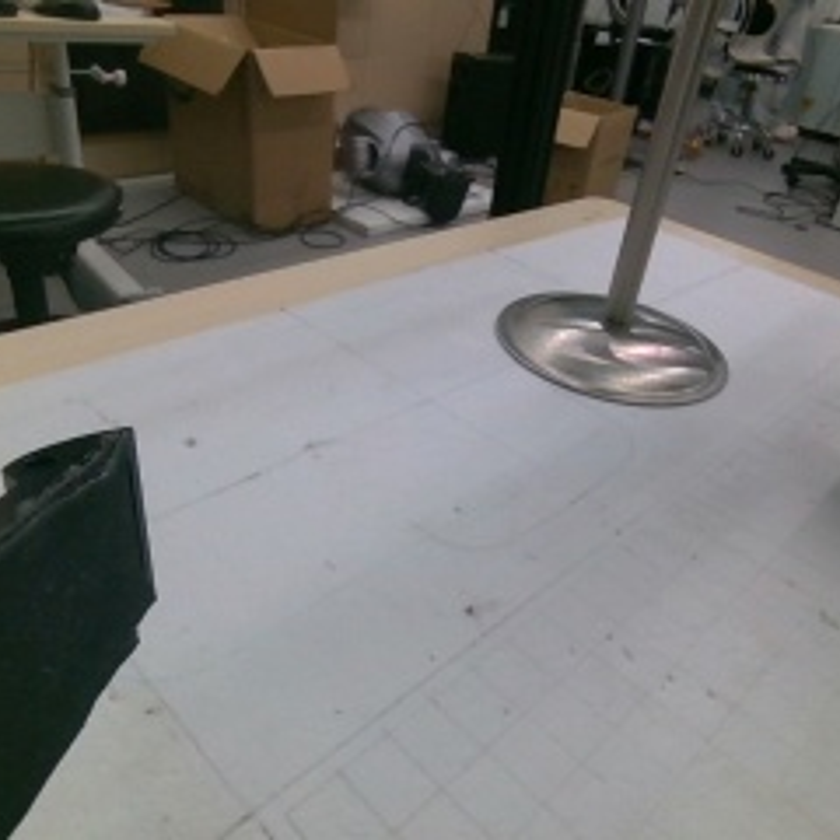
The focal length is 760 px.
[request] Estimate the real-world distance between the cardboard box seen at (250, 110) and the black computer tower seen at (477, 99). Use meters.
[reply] Roughly 1.316 m in a straight line.
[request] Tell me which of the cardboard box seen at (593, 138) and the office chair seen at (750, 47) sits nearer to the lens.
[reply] Looks like the cardboard box.
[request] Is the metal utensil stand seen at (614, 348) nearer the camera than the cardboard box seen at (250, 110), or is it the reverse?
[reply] The metal utensil stand is closest.
